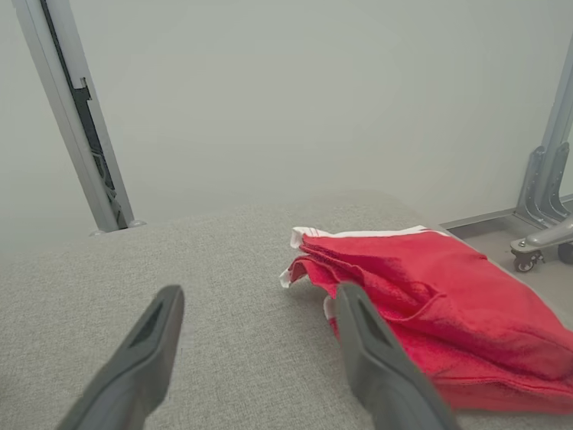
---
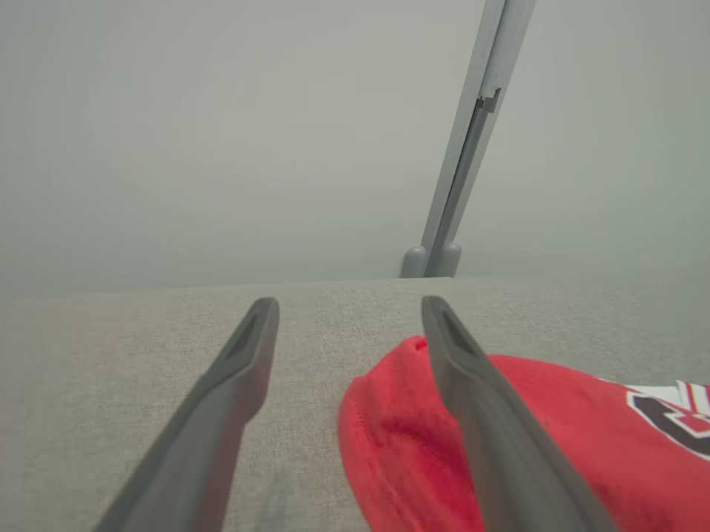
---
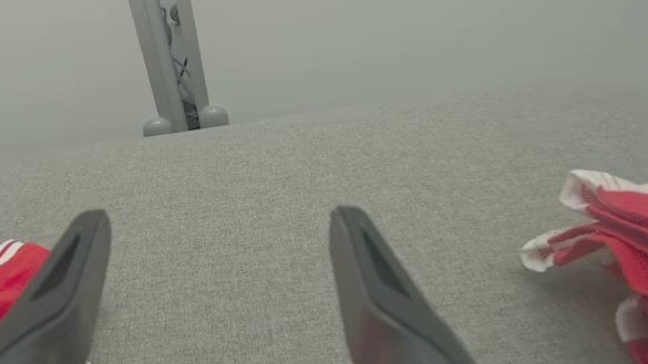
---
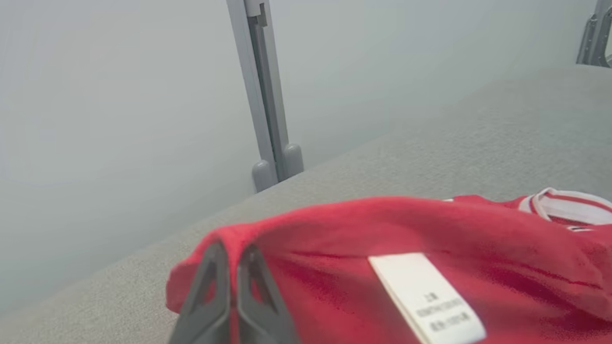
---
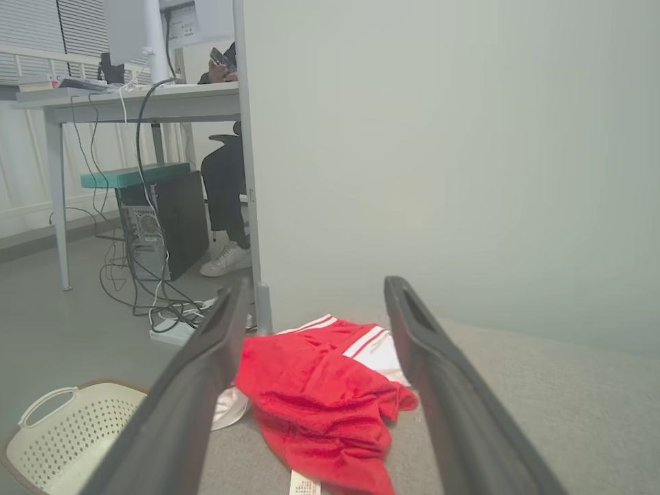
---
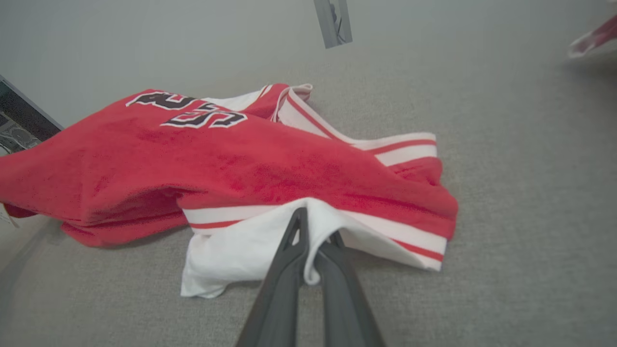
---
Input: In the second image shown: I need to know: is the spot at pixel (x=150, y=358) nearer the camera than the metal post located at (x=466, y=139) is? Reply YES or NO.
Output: YES
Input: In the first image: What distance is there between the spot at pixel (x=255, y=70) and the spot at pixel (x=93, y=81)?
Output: approximately 27.0 cm
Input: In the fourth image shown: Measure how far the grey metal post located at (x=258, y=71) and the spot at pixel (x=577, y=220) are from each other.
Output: approximately 53.0 cm
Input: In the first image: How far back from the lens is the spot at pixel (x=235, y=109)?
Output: approximately 70.3 cm
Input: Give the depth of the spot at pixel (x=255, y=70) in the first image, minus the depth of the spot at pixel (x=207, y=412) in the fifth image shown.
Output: 61.9 cm
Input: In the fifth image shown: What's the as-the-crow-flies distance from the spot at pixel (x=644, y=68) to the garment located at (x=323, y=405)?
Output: approximately 73.4 cm
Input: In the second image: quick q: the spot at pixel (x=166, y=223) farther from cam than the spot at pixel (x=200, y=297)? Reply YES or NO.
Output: YES
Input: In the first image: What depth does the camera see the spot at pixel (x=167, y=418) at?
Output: approximately 19.1 cm
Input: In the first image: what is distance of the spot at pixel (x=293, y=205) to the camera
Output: approximately 45.6 cm
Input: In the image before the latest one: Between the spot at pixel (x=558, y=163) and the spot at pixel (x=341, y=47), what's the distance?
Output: approximately 48.8 cm
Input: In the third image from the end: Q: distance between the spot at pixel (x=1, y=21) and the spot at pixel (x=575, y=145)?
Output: approximately 66.1 cm
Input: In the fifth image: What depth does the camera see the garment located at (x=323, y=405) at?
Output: approximately 30.0 cm
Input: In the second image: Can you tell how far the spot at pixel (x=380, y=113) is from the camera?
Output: approximately 50.6 cm
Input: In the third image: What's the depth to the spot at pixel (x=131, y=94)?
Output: approximately 67.9 cm
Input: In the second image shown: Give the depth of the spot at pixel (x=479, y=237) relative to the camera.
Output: approximately 68.7 cm
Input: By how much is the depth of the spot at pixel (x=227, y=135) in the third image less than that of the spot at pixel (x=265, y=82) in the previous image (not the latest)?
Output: 38.5 cm
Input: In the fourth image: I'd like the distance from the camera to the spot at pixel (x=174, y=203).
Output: approximately 67.4 cm
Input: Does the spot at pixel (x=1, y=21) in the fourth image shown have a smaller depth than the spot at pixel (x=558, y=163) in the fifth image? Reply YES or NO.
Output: YES
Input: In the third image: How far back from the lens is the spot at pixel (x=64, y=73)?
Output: approximately 64.2 cm
